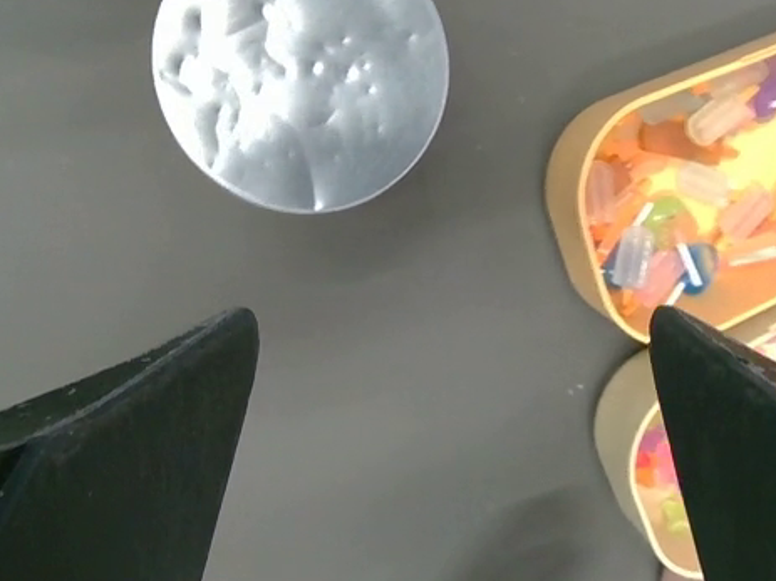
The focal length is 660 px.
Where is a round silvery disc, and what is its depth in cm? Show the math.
Position in the image: (304, 66)
Endpoints: (153, 63), (448, 63)
Size in pixels = 448 - 153 = 295 px
True size ≈ 8.0 cm
Distance = focal length × true size / size in pixels = 660 × 8.0 / 295 = 17.9 cm
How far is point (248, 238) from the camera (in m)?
0.25
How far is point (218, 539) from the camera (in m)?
0.27
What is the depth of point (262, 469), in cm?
26.9
